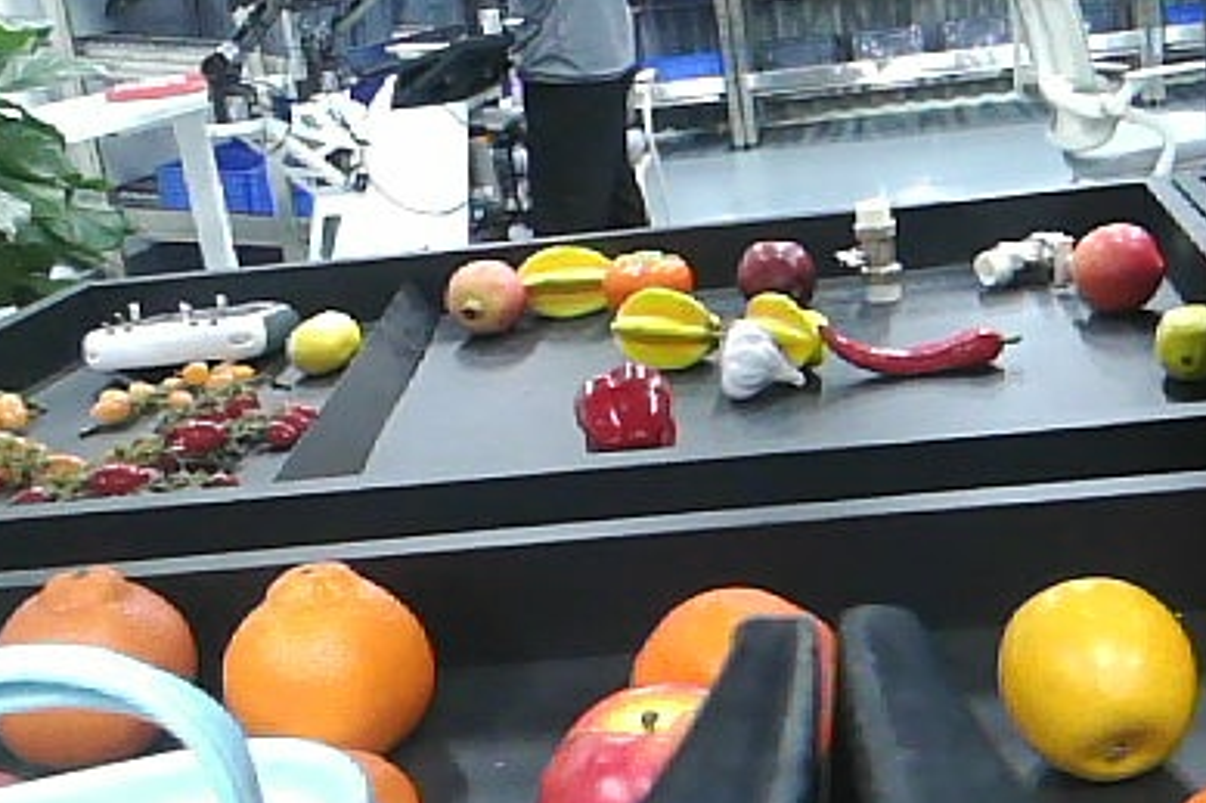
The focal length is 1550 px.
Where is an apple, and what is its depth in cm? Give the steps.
Pixel: (1114, 265)
Opposite edges: (1074, 268), (1164, 268)
Apparent span = 1164 - 1074 = 90 px
Physical span ~ 7.4 cm
Distance from the camera = focal length * physical span / apparent span = 1550 * 7.4 / 90 = 127.4 cm
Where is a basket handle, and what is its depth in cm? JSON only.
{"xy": [32, 677], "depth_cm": 33.7}
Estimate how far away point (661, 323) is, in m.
1.32
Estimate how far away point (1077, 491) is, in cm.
81.4
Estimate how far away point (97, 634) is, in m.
0.78
